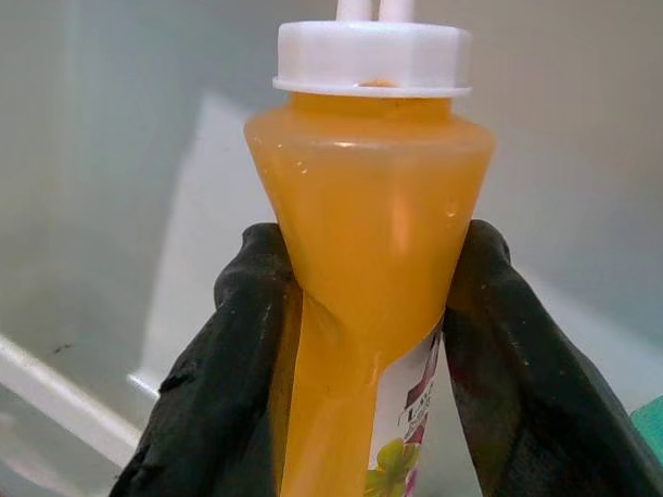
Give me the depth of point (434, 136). The camera sees point (434, 136) at a depth of 67 mm.
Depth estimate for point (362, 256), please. The camera depth at point (362, 256) is 71 mm.
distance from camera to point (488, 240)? Point (488, 240) has a depth from the camera of 82 mm.
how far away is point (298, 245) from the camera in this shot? The estimated depth of point (298, 245) from the camera is 75 mm.
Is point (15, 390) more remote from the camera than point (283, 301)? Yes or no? Yes
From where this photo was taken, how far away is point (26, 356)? Point (26, 356) is at a depth of 165 mm.
